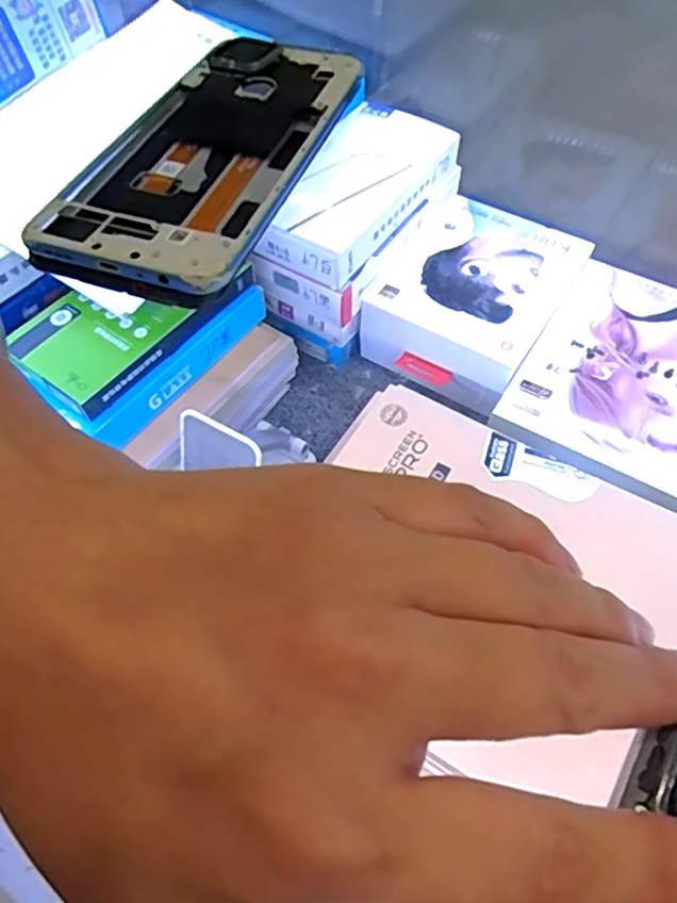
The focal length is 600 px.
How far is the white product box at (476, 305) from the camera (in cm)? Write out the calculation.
Edge pixels: (515, 216), (410, 380)
Actual size across the line of sight ~ 17.1 cm
Size in the image = sqrt((515 - 410)**2 + (380 - 216)**2) = 195 px
Distance = focal length * actual size / size in the image = 600 * 17.1 / 195 = 52.6 cm
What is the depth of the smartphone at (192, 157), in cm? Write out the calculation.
Edge pixels: (95, 286), (330, 53)
Actual size across the line of sight ~ 13.1 cm
Size in the image = sqrt((330 - 95)**2 + (286 - 53)**2) = 331 px
Distance = focal length * actual size / size in the image = 600 * 13.1 / 331 = 23.7 cm
